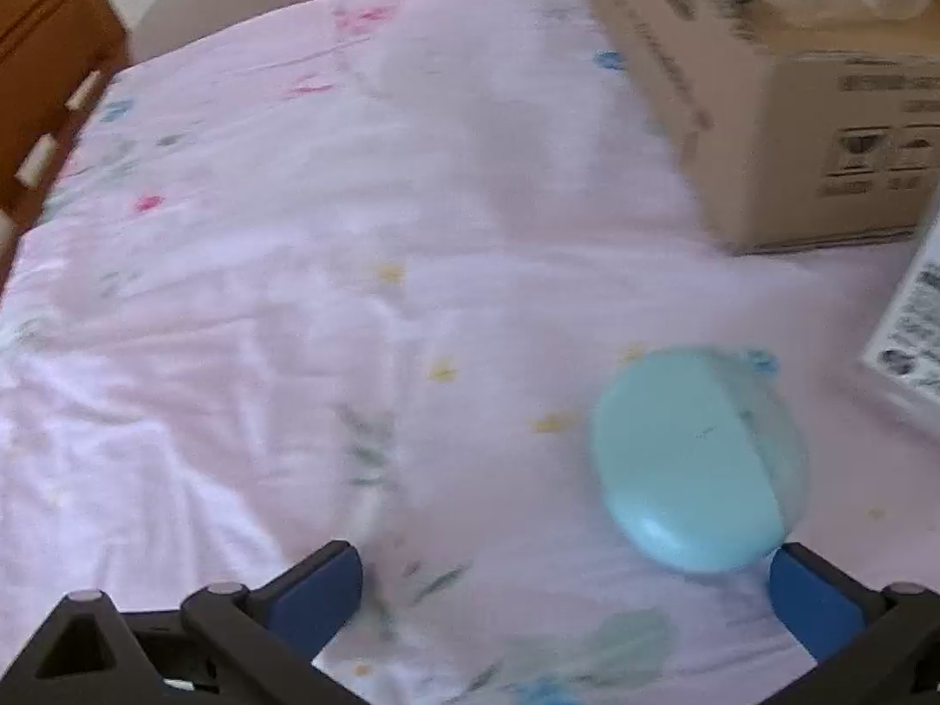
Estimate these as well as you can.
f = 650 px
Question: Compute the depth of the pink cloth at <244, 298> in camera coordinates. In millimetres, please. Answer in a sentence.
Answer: The estimated depth of the pink cloth at <244, 298> from the camera is 195 millimetres.

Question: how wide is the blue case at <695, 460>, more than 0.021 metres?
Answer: Yes.

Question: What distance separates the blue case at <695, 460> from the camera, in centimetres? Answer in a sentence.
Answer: From the viewpoint of this photo, the blue case at <695, 460> is 14.3 centimetres away.

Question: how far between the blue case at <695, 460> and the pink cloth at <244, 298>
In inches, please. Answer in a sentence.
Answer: Measured in 3D, the distance from the blue case at <695, 460> to the pink cloth at <244, 298> is 6.0 inches.

